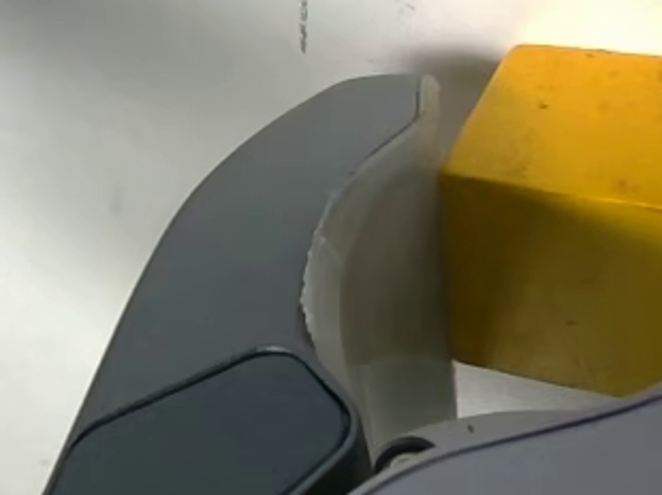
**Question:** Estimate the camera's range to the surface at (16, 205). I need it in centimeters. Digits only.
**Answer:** 25.0

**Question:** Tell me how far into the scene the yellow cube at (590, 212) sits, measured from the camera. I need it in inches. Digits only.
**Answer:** 4.3

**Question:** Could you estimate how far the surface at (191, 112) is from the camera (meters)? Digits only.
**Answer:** 0.192

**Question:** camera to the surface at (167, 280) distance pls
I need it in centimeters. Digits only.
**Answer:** 8.8

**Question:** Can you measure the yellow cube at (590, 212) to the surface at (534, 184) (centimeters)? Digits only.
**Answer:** 0.8

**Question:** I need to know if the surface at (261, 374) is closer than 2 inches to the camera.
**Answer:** no

